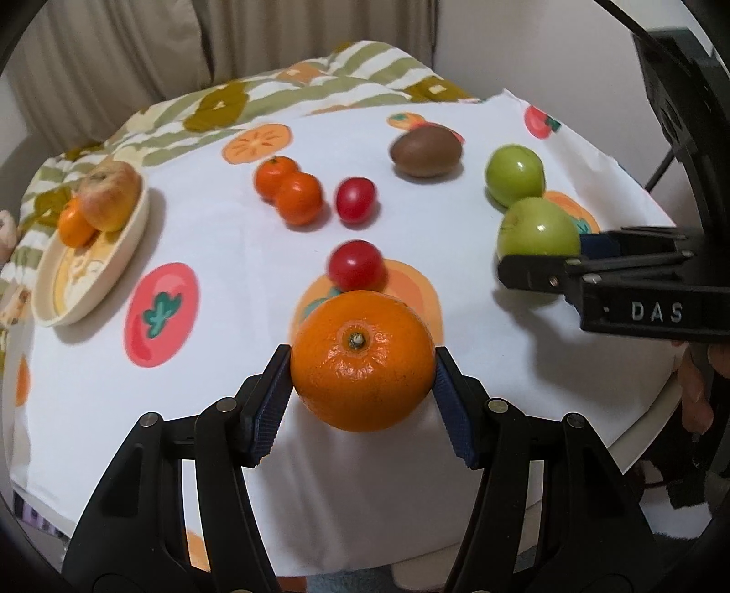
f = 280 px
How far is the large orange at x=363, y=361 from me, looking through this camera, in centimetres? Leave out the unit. 8.8
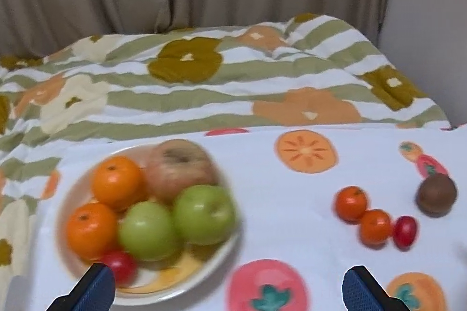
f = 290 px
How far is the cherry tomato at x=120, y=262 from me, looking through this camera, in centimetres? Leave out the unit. 23.9
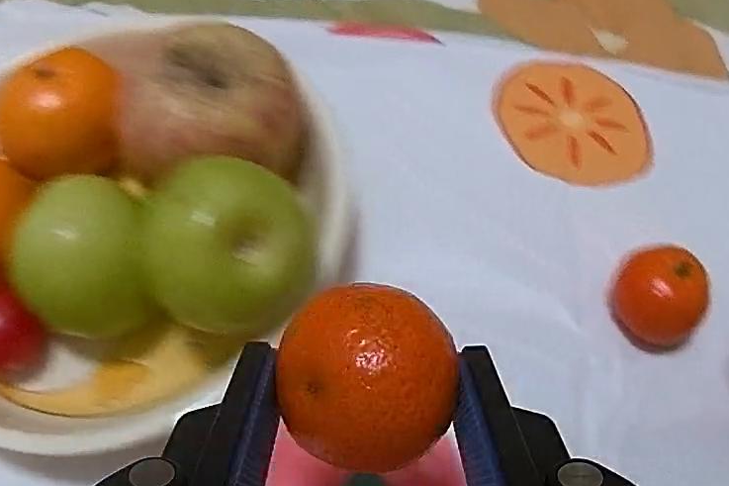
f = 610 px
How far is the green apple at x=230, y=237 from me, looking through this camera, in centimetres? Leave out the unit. 16.3
